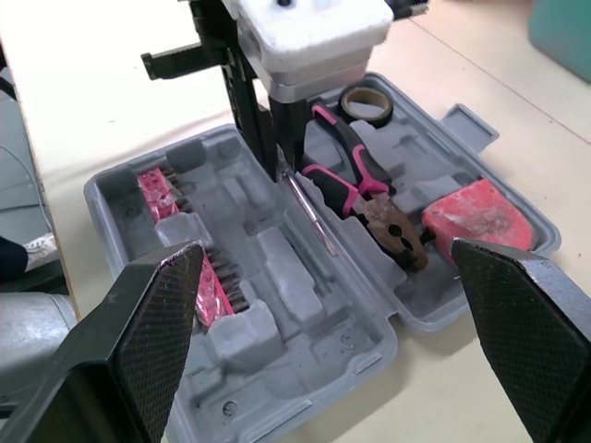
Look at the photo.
which is deeper point (x=512, y=221) or point (x=138, y=300)
=> point (x=512, y=221)
What's the camera's distance to point (x=376, y=14)? (Unit: cm) Digits only.
=> 11.9
How far off is point (x=506, y=89) from whoever took this picture? (Unit: cm) Digits only.
=> 33.1
What's the 3D distance point (x=138, y=300) to point (x=512, y=221)? (Unit: cm) Digits only.
=> 22.4
Estimate depth: point (x=512, y=269). (Unit: cm) Digits only.
=> 7.4
What's the camera's distance to point (x=557, y=365)? (Unit: cm) Digits only.
=> 6.2
Estimate how far from the lens point (x=178, y=274) is. (Unit: cm) Digits only.
=> 8.4
